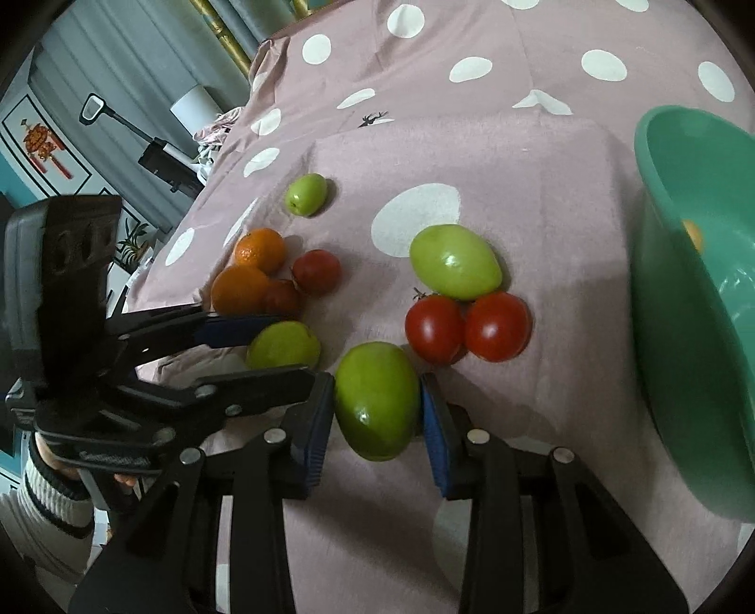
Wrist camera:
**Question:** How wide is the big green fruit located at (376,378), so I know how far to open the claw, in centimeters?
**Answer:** 3.1 centimeters

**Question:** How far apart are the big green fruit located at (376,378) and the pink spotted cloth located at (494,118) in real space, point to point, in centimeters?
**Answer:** 20.9 centimeters

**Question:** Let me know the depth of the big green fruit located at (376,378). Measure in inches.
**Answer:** 4.0 inches

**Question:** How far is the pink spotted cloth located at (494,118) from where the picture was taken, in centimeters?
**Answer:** 17.7 centimeters

